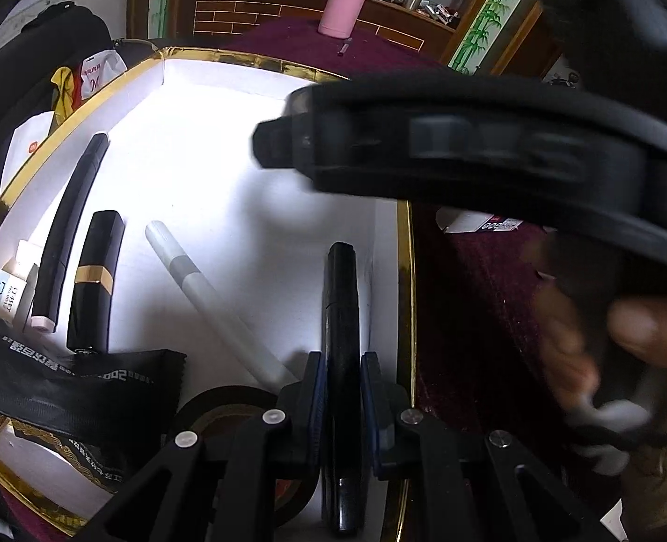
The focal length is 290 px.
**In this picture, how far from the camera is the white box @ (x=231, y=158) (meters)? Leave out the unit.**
0.179

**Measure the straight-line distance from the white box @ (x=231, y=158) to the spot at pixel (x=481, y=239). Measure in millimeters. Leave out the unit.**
207

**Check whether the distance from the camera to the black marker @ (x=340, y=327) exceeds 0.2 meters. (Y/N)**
N.

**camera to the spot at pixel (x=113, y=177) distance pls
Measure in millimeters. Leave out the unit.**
143

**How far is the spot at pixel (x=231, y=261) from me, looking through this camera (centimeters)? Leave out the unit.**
14.4

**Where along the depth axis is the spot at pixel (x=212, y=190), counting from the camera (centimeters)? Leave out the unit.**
16.2

